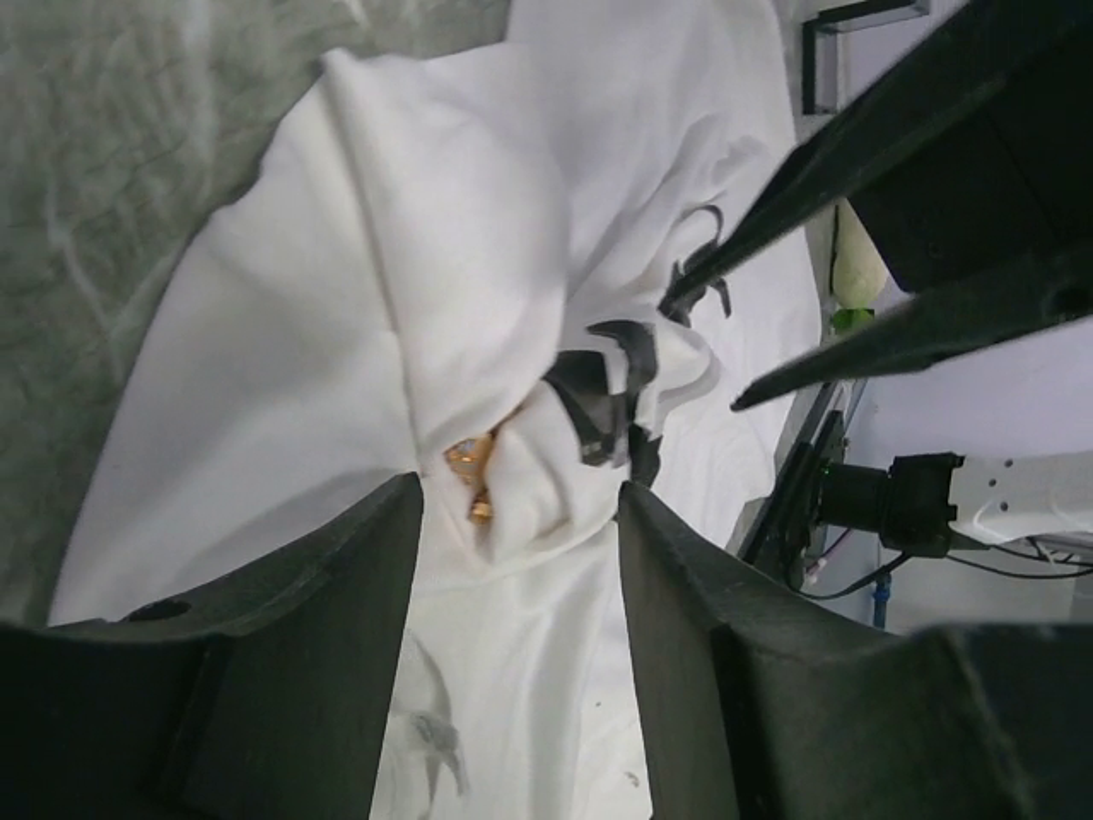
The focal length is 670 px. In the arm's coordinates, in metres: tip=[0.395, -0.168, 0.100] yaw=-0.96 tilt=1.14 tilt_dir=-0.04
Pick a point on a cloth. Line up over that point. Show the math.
Cloth: pixel (450, 214)
Going straight down, the gripper lands at: (310, 459)
Gap right in the picture ≈ 0.038 m
Gap up in the picture ≈ 0.076 m
Picture right, in the arm's axes = (cos(yaw), sin(yaw)) = (cos(-0.96), sin(-0.96)) = (0.574, -0.819)
Picture up, in the arm's axes = (-sin(yaw), cos(yaw)) = (0.819, 0.574)
Move = gap right × picture right + gap up × picture up = 0.038 × (0.574, -0.819) + 0.076 × (0.819, 0.574) = (0.084, 0.013) m
Target = tip + move = (0.395, -0.168) + (0.084, 0.013) = (0.479, -0.155) m
Length of the move = √(0.084² + 0.013²) = 0.085 m
Lined up to begin with (within 0.02 m)? 0.085 ≥ 0.02, so no
